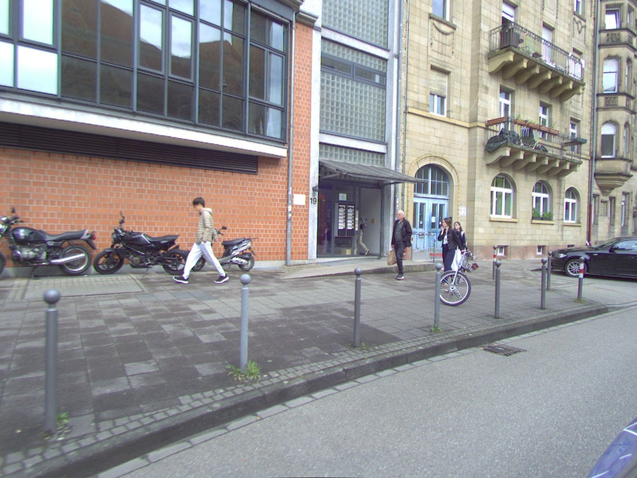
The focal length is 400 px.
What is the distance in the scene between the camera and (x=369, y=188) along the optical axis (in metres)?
15.0

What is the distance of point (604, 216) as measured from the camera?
2356 cm

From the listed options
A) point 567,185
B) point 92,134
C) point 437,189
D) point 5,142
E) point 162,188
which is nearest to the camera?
point 5,142

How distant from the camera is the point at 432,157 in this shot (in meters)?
15.1

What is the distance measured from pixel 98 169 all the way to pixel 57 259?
213cm

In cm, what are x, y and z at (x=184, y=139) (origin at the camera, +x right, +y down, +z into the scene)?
(-322, -229, 944)

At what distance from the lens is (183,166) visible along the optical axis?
10018 millimetres

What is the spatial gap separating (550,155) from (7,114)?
745 inches

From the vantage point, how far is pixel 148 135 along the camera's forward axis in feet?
29.7

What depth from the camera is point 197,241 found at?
27.0 feet

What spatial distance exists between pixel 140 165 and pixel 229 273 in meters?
3.28

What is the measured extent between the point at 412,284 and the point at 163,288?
5608 mm

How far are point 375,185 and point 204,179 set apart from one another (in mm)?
6253

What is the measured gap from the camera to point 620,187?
24.8 m

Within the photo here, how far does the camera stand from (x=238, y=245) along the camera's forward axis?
989cm

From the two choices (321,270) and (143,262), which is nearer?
(143,262)

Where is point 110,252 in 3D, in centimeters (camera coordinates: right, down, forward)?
(-456, 28, 864)

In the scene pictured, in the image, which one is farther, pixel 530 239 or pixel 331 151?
pixel 530 239

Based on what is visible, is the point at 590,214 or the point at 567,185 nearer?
the point at 567,185

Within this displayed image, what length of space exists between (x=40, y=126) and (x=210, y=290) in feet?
17.0

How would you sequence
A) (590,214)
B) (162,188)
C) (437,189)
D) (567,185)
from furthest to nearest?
(590,214), (567,185), (437,189), (162,188)

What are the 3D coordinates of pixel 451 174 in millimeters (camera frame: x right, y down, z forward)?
(5359, -2501, 15917)

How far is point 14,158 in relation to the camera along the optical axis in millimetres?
8126
